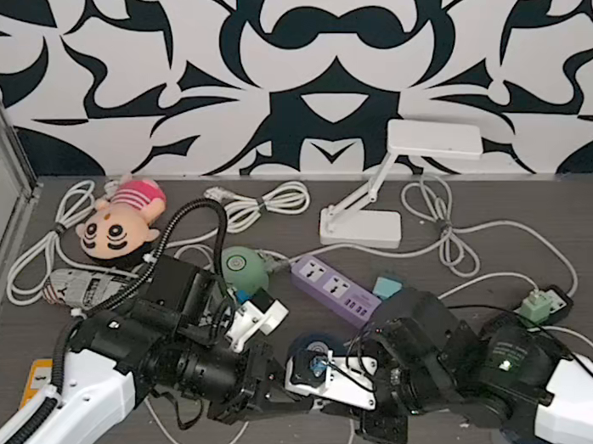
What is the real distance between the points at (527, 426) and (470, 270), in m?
0.587
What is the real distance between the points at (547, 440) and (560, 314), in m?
0.544
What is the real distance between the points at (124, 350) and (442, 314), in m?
0.280
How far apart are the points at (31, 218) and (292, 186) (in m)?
0.493
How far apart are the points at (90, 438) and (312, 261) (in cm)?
59.5
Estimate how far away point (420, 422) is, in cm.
92.9
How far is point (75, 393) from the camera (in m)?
0.517
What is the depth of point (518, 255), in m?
1.107
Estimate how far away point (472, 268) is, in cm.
108.6
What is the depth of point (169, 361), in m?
0.597
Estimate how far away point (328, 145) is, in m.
1.208
